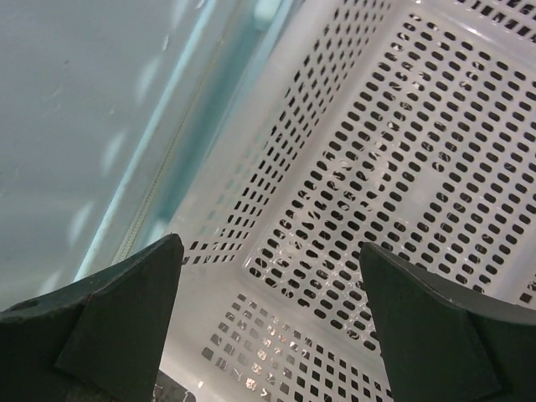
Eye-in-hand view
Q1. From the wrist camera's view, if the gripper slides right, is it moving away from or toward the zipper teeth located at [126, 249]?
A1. away from

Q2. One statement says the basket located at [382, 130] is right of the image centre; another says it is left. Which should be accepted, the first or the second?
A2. the first

